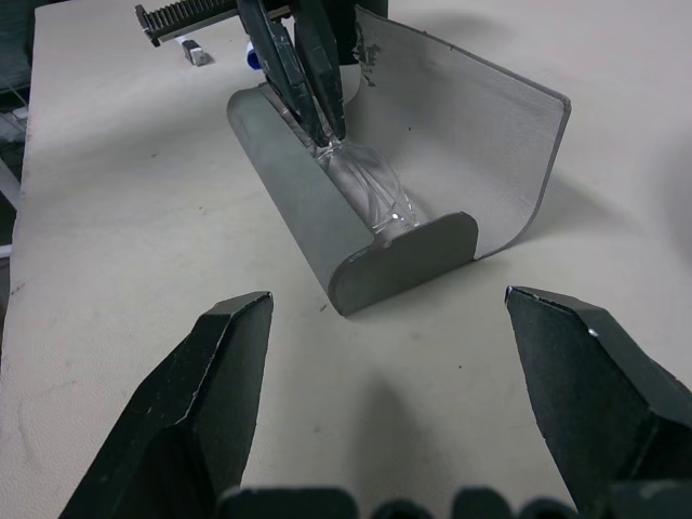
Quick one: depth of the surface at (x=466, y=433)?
Around 4.4 inches.
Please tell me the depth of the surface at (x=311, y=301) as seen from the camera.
Around 6.0 inches.
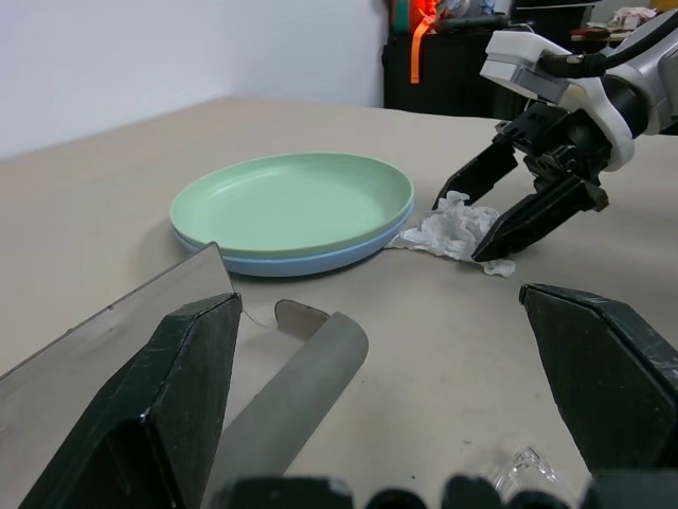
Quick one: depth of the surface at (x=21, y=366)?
Around 5.1 inches.
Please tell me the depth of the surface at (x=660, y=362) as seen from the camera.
Around 2.5 inches.
